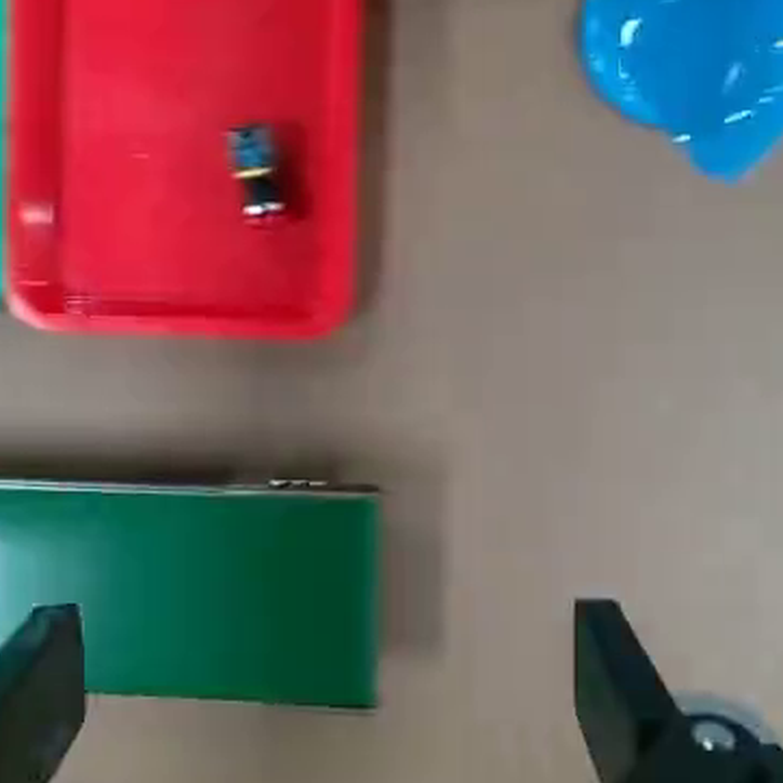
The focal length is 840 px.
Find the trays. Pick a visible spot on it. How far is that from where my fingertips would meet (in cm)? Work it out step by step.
Where the fingertips would meet: pixel (335, 606), depth ≈ 15.6 cm
Trays: pixel (187, 254), depth ≈ 65.3 cm
Forward = object depth - fingertip depth = 65.3 - 15.6 = 49.7 cm
Right of the fingertips ≈ -14.3 cm
Down from the fingertips ≈ -10.1 cm
Distance = √(forward² + right² + down²) = √(49.7² + (-14.3)² + (-10.1)²) = 52.7 cm
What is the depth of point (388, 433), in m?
0.654
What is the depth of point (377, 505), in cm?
59.0
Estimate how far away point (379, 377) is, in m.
0.652
